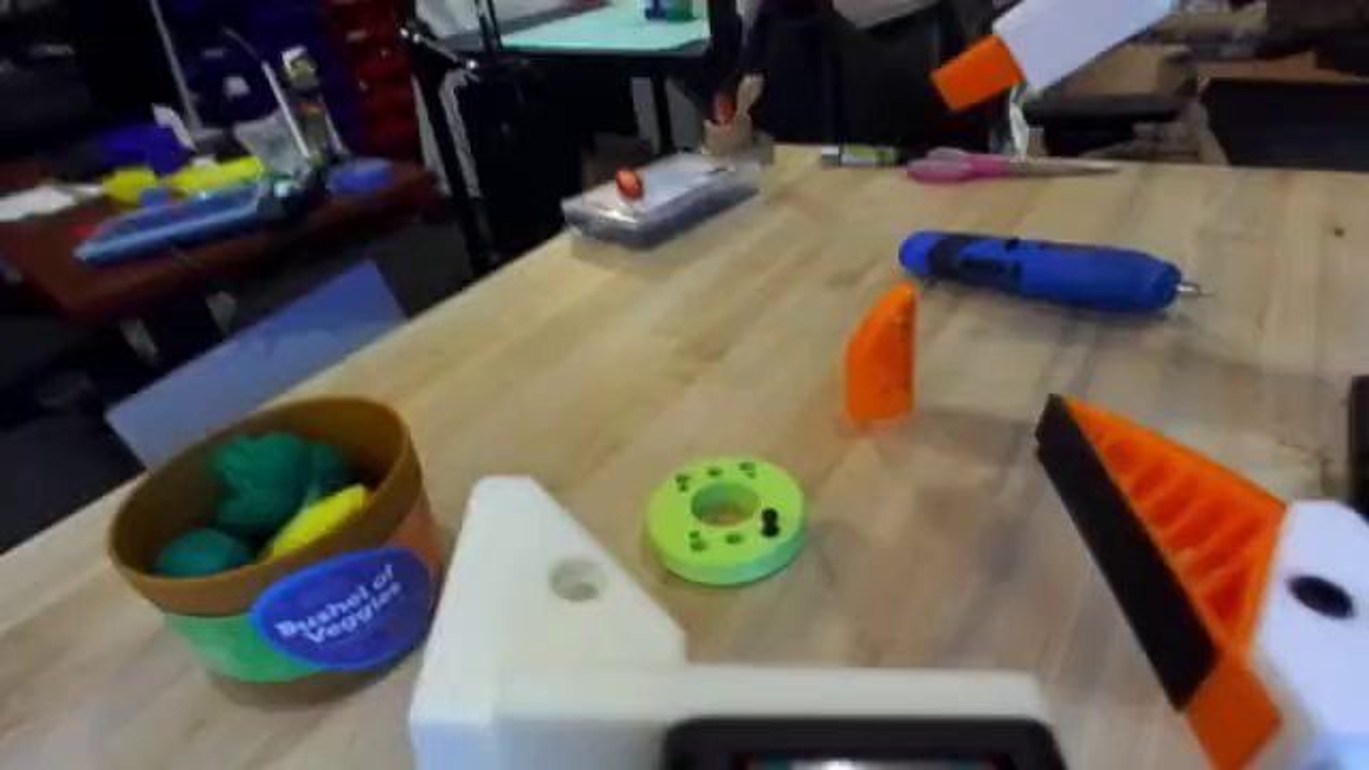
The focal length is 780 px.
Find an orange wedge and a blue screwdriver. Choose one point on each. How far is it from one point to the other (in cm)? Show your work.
Orange wedge: pixel (882, 351), depth ≈ 48.0 cm
Blue screwdriver: pixel (1036, 270), depth ≈ 58.5 cm
Offset in the image plane ≈ 15.8 cm
Depth offset = 58.5 − 48.0 = 10.5 cm
Straight-line distance = √(offset in the image plane² + depth offset²) = √(15.8² + 10.5²) = 19.0 cm
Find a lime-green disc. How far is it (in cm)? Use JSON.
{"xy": [728, 520], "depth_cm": 43.9}
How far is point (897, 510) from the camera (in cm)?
43.6
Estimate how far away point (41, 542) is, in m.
0.523
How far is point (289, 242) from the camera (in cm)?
142.2
